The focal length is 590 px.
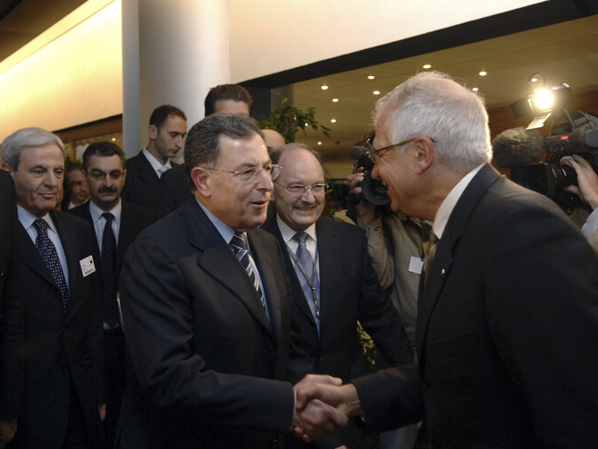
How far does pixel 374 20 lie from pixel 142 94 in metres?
2.29

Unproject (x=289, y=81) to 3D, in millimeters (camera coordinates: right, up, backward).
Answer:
(-91, 1312, -5391)

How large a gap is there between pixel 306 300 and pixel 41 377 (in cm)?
121

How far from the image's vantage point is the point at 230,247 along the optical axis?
6.51ft

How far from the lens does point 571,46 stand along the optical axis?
633 centimetres

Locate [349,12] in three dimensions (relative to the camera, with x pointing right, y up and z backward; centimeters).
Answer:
(38, 160, -443)

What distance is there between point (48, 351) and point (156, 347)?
1.13 meters

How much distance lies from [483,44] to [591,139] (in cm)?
421

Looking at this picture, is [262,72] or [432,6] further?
[262,72]

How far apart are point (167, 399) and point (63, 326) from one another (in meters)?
1.21

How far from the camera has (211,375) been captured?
1.71 metres

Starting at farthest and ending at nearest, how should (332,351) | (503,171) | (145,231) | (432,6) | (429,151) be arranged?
(503,171) > (432,6) > (332,351) > (145,231) > (429,151)

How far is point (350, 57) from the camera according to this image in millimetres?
4522

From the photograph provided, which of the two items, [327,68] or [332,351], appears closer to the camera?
[332,351]

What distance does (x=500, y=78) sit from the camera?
25.5 ft

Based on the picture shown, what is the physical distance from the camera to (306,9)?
485 cm

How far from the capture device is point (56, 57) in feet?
33.6

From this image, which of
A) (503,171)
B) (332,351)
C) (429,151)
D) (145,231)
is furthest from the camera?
(503,171)

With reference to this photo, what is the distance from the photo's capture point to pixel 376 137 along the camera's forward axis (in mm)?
1720

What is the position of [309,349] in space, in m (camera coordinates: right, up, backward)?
(0.04, -0.51, -2.39)

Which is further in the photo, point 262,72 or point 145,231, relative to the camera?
point 262,72

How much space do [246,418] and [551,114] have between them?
6.27ft

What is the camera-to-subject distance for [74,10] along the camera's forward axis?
8.20 metres
